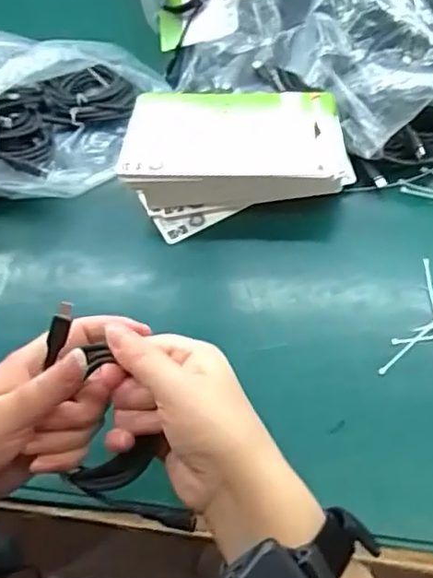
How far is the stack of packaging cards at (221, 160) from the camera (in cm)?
53.8
